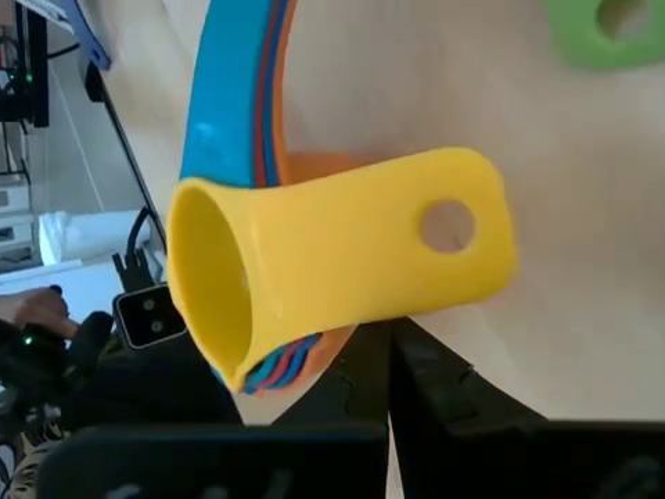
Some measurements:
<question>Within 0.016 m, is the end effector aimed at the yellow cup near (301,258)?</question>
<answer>Nope.</answer>
